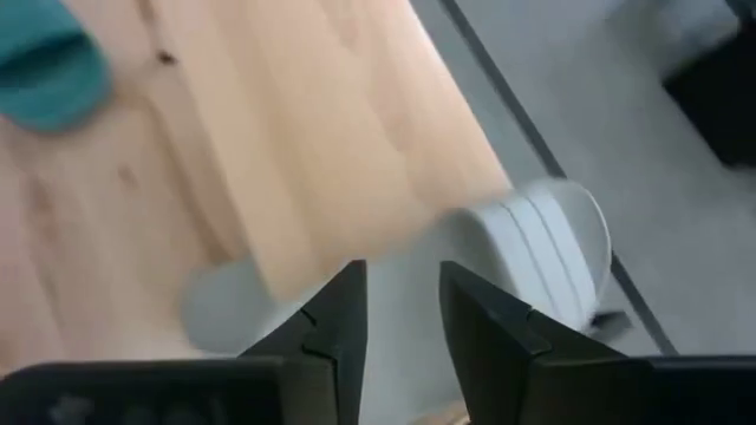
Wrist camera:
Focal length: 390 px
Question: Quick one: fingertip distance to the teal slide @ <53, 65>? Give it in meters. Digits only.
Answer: 0.421

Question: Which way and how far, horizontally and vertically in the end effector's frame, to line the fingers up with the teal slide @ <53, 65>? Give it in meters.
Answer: 0.310 left; 0.057 up

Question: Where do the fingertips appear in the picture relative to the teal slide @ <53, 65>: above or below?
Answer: below

